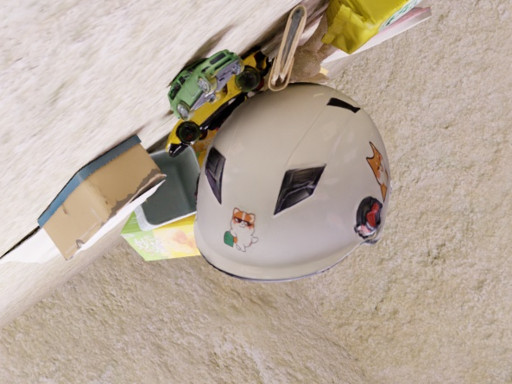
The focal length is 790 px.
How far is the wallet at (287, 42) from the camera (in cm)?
85.2
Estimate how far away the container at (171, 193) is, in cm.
105.4
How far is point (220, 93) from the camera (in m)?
0.846
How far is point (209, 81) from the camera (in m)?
0.666
